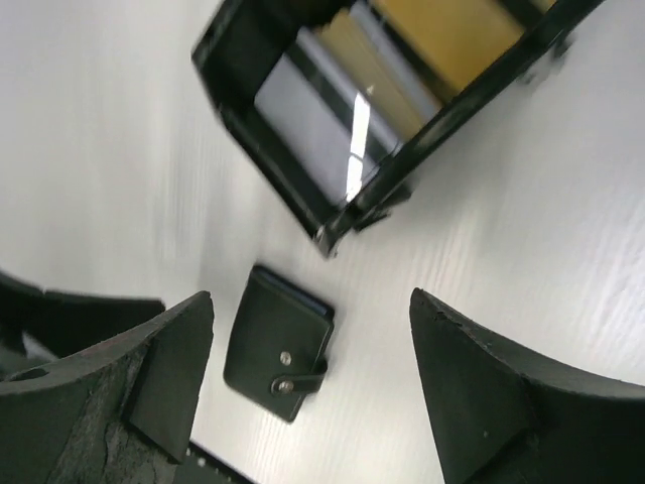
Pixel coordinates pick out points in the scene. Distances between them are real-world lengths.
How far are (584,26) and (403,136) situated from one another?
0.10 metres

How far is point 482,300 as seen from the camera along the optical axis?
0.765 feet

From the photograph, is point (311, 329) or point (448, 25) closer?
point (448, 25)

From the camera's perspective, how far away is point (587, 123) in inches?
7.50

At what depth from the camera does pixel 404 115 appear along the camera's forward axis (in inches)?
8.32

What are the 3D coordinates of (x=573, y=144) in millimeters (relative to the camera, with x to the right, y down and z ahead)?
(125, -50, 195)

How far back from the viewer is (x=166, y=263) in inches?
14.10

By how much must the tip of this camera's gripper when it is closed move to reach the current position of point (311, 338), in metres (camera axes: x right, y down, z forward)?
(-0.004, 0.046, 0.132)

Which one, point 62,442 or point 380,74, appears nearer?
point 62,442

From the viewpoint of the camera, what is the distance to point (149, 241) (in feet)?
1.19

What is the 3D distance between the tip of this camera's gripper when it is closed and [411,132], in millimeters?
112

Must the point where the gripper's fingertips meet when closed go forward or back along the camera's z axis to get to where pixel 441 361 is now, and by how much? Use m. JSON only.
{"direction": "back", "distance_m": 0.035}

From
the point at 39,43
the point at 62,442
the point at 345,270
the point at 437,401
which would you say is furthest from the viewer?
the point at 39,43

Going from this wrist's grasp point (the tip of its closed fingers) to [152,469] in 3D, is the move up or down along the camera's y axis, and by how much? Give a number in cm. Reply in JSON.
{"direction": "down", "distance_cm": 3.4}

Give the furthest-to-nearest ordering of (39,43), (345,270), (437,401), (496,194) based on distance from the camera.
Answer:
(39,43) → (345,270) → (496,194) → (437,401)

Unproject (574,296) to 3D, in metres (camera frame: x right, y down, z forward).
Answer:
(0.135, 0.028, 0.209)

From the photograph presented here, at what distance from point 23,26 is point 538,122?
1.523 feet

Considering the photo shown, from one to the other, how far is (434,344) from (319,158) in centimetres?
14.3

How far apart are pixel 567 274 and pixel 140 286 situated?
13.98 inches

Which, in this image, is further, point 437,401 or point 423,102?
point 423,102

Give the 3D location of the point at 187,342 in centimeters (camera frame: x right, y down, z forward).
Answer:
(-4.0, 2.9, 11.8)

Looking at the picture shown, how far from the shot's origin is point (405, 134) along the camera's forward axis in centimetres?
21.0

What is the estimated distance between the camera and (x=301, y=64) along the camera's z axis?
0.22 meters

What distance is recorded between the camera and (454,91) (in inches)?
7.87

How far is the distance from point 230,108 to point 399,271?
14.5cm

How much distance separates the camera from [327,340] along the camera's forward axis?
10.98 inches

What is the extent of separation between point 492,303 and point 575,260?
0.162 ft
